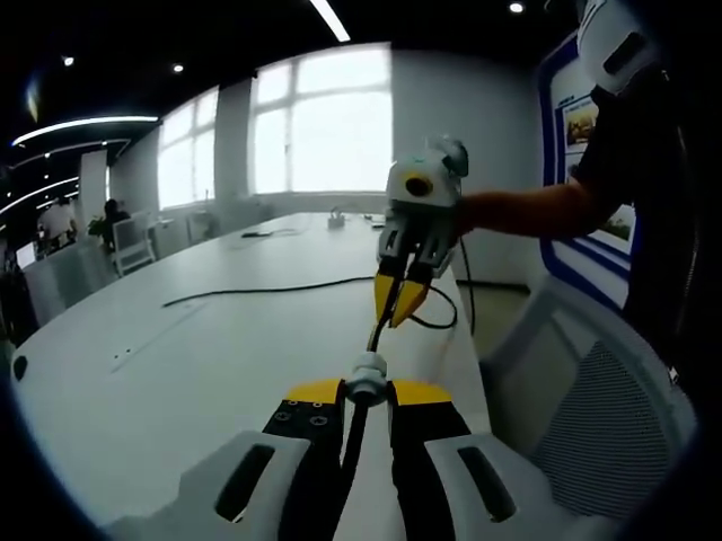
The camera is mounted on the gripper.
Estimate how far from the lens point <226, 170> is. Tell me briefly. Along the camera's viewing axis, point <226, 170> is 260 centimeters out.
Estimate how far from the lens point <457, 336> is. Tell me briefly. Along the camera's viewing axis, point <457, 336> is 39 centimeters out.
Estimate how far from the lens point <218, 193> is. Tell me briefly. Along the camera's viewing axis, point <218, 193> is 274 centimeters out.
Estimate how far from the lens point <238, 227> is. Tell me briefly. Along the camera's viewing axis, point <238, 227> is 282 centimeters out.
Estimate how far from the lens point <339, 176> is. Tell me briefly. Along the camera's viewing axis, point <339, 176> is 240 centimeters out.
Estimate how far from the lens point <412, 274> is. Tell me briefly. Along the camera's viewing axis, point <412, 274> is 23 centimeters out.
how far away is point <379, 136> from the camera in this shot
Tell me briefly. The camera is separated from point <379, 136> by 215 centimeters.
